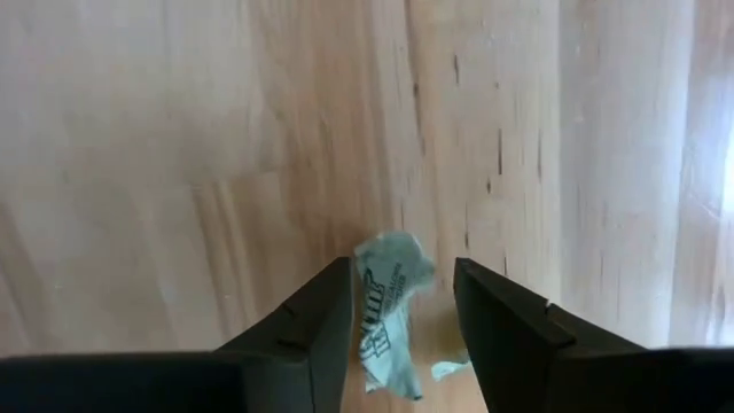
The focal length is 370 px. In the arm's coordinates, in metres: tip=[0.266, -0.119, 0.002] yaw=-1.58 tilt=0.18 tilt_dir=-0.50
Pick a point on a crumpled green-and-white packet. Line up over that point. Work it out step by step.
Crumpled green-and-white packet: pixel (384, 301)
Spot straight below the gripper: (404, 261)
Offset right in the picture ≈ -0.006 m
Offset up in the picture ≈ -0.012 m
Picture right, in the arm's axes = (cos(yaw), sin(yaw)) = (cos(-1.58), sin(-1.58)) = (-0.009, -1.000)
Picture up, in the arm's axes = (-sin(yaw), cos(yaw)) = (1.000, -0.009)
Move = offset right × picture right + offset up × picture up = -0.006 × (-0.009, -1.000) + (-0.012) × (1.000, -0.009) = (-0.012, 0.006) m
Target = tip + move = (0.266, -0.119) + (-0.012, 0.006) = (0.254, -0.113) m
Length of the move = √((-0.012)² + 0.006²) = 0.013 m
Lined up already (within 0.02 m)? 0.013 < 0.02, so yes
